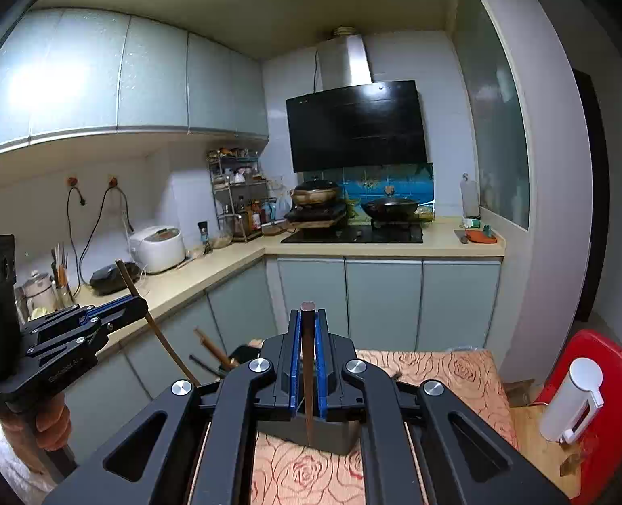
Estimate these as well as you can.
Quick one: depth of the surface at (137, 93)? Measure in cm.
Approx. 71.4 cm.

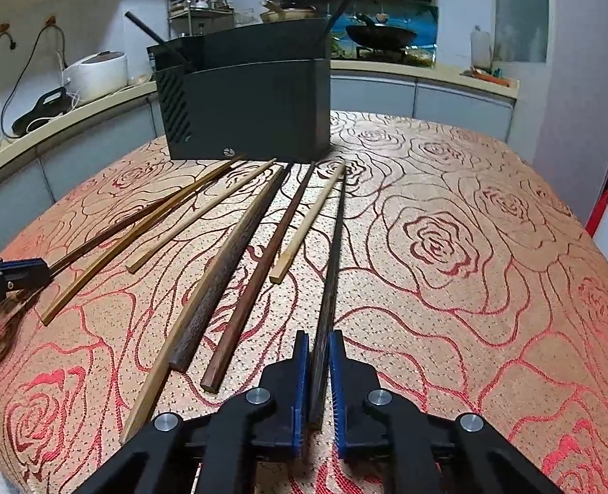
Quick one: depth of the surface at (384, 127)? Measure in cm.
Approx. 44.8 cm.

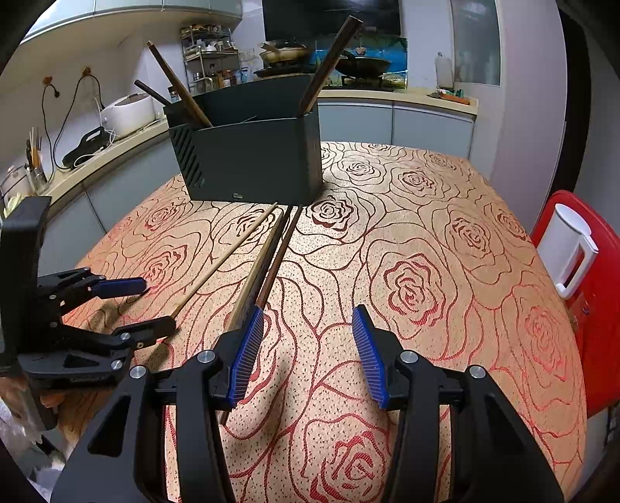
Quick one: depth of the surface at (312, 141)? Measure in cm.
Approx. 26.5 cm.

